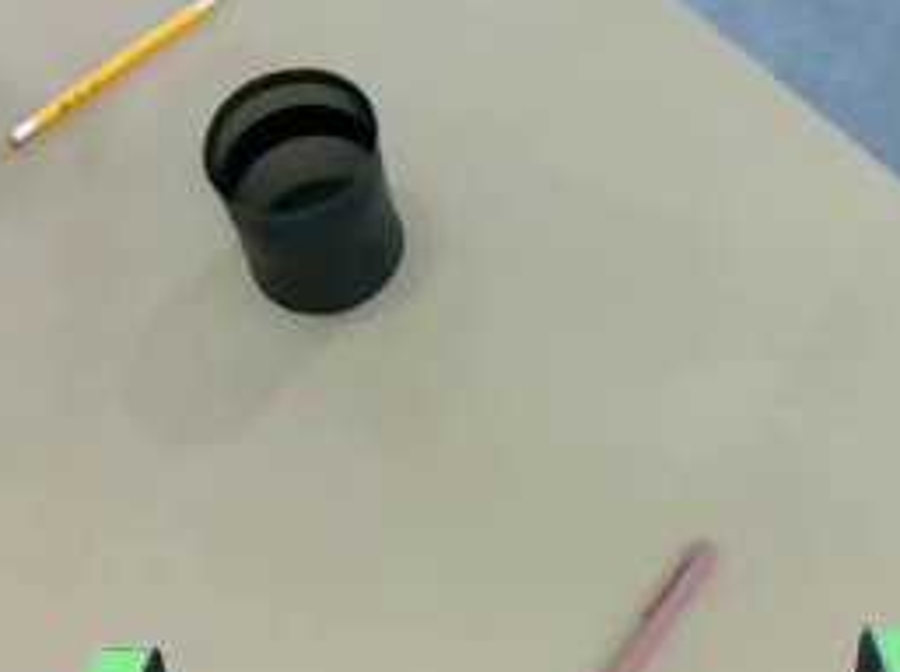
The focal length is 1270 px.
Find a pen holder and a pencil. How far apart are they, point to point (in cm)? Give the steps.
Pen holder: pixel (302, 120), depth ≈ 60.6 cm
Pencil: pixel (169, 29), depth ≈ 72.6 cm
Offset across the image ≈ 12.5 cm
Depth offset = 72.6 - 60.6 = 12.0 cm
Straight-line distance = √(offset across the image² + depth offset²) = √(12.5² + 12.0²) = 17.3 cm
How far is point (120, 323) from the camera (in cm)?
64.4
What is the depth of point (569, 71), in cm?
69.9
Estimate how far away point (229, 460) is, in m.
0.606
